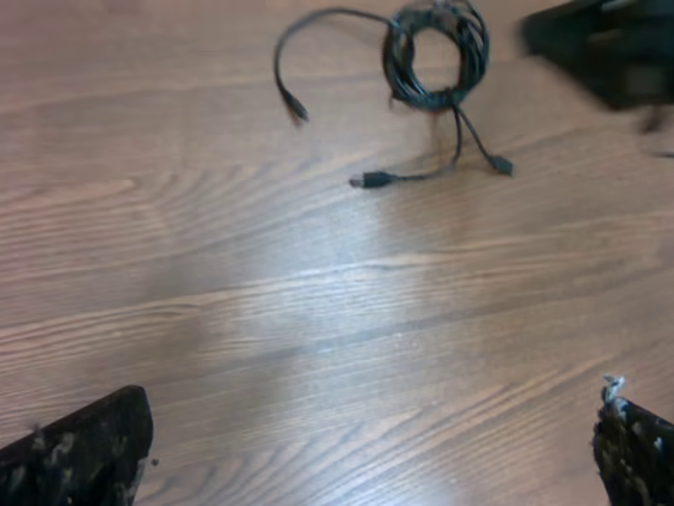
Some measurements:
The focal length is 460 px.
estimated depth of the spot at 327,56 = 52 cm
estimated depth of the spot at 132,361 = 44 cm
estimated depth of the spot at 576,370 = 51 cm
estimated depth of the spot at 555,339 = 51 cm
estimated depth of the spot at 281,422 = 45 cm
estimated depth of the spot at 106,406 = 8 cm
